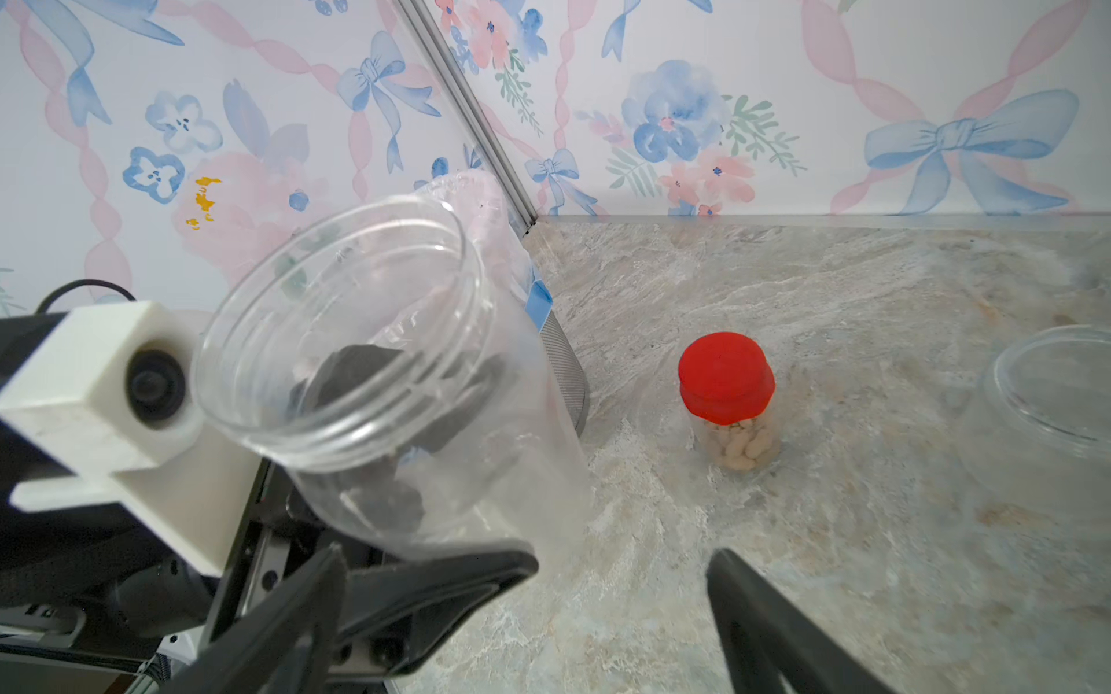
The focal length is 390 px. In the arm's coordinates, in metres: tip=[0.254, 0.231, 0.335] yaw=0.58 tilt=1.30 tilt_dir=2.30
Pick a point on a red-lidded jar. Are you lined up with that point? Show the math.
Red-lidded jar: at (731, 402)
Where the gripper would land if lowered straight down: below the image
Error right in the image ~ 0.071 m
Error up in the image ~ 0.156 m
Image right, in the arm's axes = (cos(yaw), sin(yaw)) = (cos(0.58), sin(0.58)) = (0.836, 0.548)
Image up, in the arm's axes = (-sin(yaw), cos(yaw)) = (-0.548, 0.836)
Move = error right * image right + error up * image up = 0.071 * (0.836, 0.548) + 0.156 * (-0.548, 0.836) = (-0.026, 0.169) m
New position = tip + move = (0.254, 0.231) + (-0.026, 0.169) = (0.228, 0.400) m
Length of the move = sqrt((-0.026)**2 + 0.169**2) = 0.171 m
Lined up (within 0.02 m)? 0.171 >= 0.02, so no
